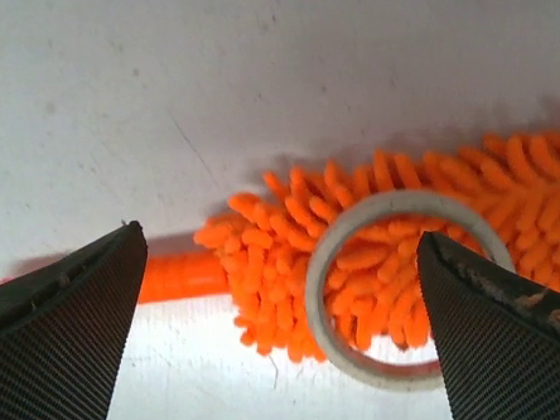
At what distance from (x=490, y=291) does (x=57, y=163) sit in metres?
0.253

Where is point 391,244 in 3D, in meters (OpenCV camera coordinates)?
(0.050, 0.015, 0.225)

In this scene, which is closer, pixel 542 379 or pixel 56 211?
pixel 542 379

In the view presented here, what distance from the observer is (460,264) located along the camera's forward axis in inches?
4.65

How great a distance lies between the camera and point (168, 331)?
28.5 cm

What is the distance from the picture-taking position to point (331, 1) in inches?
9.89

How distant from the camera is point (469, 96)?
24.6 cm

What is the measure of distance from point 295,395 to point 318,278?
0.092m

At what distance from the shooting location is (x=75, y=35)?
0.274 metres

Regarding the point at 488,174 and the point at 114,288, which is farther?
the point at 488,174

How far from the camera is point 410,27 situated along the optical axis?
24.7 centimetres

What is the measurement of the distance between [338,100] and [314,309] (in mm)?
107

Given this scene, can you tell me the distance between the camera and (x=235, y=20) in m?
0.260

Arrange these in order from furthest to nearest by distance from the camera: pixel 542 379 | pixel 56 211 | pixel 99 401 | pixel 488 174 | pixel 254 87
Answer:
1. pixel 56 211
2. pixel 254 87
3. pixel 488 174
4. pixel 99 401
5. pixel 542 379

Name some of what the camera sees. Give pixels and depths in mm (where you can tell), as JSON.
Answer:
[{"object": "handle", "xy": [180, 278], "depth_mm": 253}, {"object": "white ring", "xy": [408, 284]}]

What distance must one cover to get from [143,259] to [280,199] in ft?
0.337

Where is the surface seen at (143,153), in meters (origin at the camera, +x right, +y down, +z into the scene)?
(-0.076, -0.032, 0.276)

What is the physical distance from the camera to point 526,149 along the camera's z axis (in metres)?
0.223
